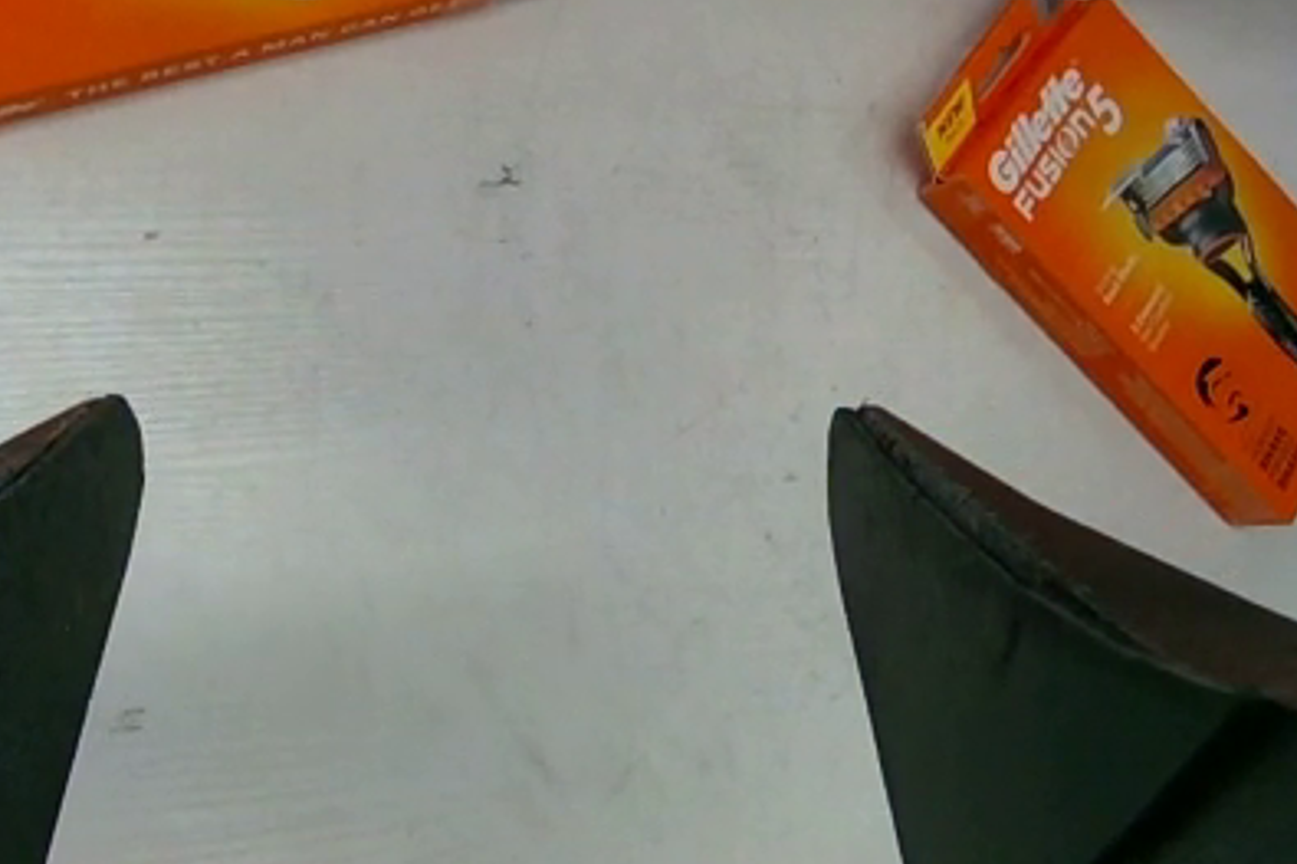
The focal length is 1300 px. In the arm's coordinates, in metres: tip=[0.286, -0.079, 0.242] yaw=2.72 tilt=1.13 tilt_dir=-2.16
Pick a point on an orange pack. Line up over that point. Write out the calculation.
Orange pack: pixel (1088, 179)
Going straight down, the gripper lands at: (253, 500)
Gap right in the picture ≈ 0.274 m
Gap up in the picture ≈ 0.114 m
Picture right, in the arm's axes = (cos(yaw), sin(yaw)) = (cos(2.72), sin(2.72)) = (-0.912, 0.409)
Picture up, in the arm's axes = (-sin(yaw), cos(yaw)) = (-0.409, -0.912)
Move = gap right × picture right + gap up × picture up = 0.274 × (-0.912, 0.409) + 0.114 × (-0.409, -0.912) = (-0.297, 0.008) m
Goal = tip + move = (0.286, -0.079) + (-0.297, 0.008) = (-0.011, -0.071) m
Distance to move = √((-0.297)² + 0.008²) = 0.297 m
Lined up before moving (within 0.02 m)? 0.297 ≥ 0.02, so no
